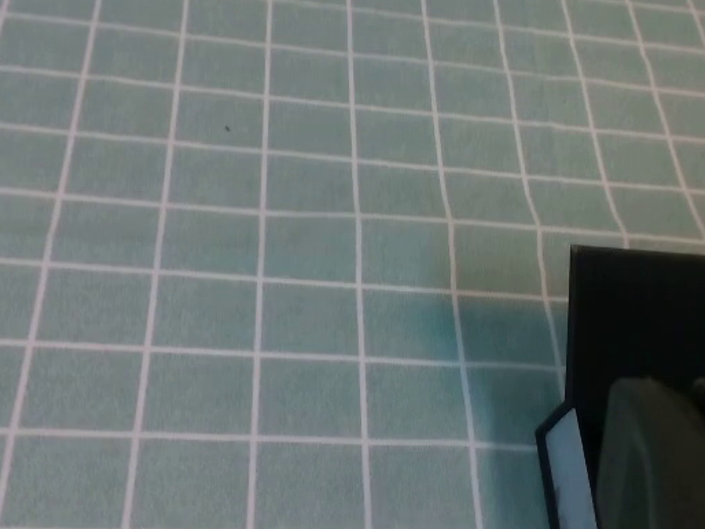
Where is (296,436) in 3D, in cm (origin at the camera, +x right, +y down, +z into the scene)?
(-2.5, 7.5, 36.5)

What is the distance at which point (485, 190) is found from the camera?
462 millimetres

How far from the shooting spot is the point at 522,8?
55.8 cm

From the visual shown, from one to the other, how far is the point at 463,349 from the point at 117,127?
0.217 metres

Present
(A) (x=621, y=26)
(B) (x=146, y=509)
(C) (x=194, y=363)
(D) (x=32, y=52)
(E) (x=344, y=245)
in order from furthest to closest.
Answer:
(A) (x=621, y=26) > (D) (x=32, y=52) > (E) (x=344, y=245) > (C) (x=194, y=363) > (B) (x=146, y=509)

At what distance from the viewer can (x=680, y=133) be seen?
20.22 inches

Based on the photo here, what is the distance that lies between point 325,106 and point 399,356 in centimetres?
16.4

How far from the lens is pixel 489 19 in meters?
0.546

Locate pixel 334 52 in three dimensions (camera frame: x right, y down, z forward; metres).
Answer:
(-0.011, -0.128, 0.506)

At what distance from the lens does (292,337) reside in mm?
392

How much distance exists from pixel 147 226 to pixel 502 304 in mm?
181

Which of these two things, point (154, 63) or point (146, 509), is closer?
point (146, 509)

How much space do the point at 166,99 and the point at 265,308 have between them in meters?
0.143

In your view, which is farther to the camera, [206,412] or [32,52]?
[32,52]

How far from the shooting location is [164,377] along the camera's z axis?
0.371 metres

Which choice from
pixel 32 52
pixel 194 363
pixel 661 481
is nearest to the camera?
pixel 661 481

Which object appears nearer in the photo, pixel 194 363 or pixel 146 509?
pixel 146 509

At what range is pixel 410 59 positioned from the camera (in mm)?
513

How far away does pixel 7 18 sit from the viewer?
0.480m

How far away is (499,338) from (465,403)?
4.2cm

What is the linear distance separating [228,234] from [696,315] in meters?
0.221

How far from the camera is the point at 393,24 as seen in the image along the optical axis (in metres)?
0.529

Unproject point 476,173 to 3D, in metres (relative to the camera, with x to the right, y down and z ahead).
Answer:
(0.070, -0.051, 0.468)
